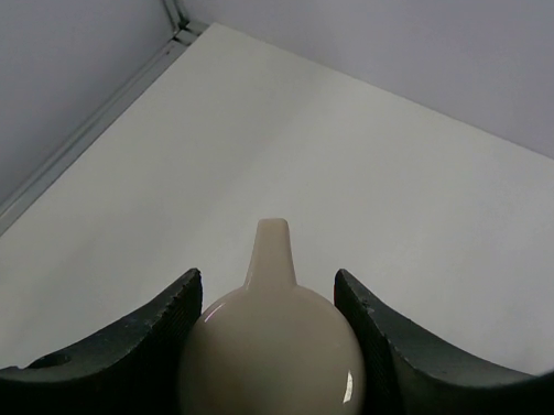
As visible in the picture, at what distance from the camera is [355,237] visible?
1.817ft

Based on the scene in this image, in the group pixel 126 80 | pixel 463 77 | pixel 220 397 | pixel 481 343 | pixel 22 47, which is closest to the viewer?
pixel 220 397

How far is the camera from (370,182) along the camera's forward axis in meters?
0.590

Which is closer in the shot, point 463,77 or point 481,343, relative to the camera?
point 481,343

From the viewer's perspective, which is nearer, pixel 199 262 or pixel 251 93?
pixel 199 262

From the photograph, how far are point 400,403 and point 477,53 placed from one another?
54.5 centimetres

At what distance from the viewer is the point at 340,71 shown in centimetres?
69.0

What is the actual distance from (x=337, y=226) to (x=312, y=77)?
0.268m

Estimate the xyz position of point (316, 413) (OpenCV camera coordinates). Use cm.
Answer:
(0.8, 4.3, 8.8)

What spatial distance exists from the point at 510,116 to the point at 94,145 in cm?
60.8

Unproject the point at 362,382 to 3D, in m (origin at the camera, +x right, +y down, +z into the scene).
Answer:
(0.019, 0.039, 0.095)

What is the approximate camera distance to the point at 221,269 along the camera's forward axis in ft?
1.825

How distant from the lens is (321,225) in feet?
1.863

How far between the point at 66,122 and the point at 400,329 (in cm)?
79.4

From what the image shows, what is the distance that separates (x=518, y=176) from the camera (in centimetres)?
56.6

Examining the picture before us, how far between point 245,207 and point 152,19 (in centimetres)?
45.0

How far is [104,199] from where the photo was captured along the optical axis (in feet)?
2.077

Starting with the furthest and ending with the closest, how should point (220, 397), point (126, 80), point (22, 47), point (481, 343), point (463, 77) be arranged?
point (126, 80)
point (22, 47)
point (463, 77)
point (481, 343)
point (220, 397)

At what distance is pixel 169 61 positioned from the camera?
80.4 cm

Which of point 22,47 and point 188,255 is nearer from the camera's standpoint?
point 188,255

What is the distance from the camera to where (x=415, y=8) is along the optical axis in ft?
1.716

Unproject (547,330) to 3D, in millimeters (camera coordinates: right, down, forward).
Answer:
(301, 137, 471)

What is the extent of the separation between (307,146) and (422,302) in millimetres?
269
